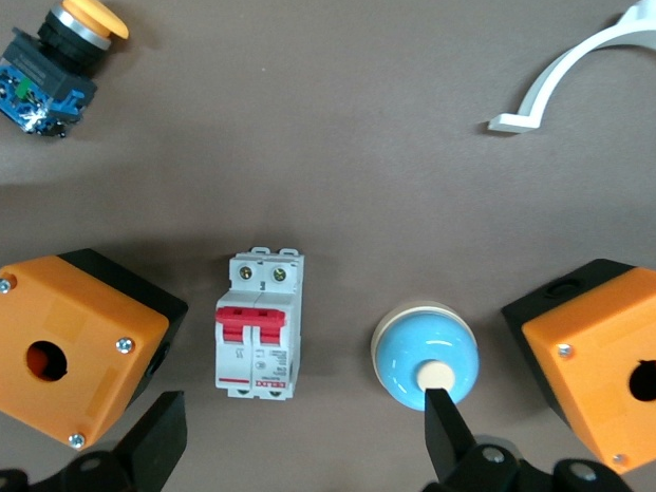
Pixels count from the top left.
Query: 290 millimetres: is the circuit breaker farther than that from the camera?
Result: No.
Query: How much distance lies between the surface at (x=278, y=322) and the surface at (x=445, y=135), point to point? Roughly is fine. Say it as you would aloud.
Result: One hundred forty-seven millimetres.
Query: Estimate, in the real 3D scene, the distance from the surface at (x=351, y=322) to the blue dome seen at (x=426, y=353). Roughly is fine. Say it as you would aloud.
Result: Fifty-six millimetres.
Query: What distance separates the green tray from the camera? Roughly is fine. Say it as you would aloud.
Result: Not in this picture.
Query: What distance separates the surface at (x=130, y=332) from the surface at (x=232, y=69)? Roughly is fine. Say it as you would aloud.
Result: One hundred fifty-seven millimetres.
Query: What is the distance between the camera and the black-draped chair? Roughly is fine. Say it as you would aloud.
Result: Not in frame.
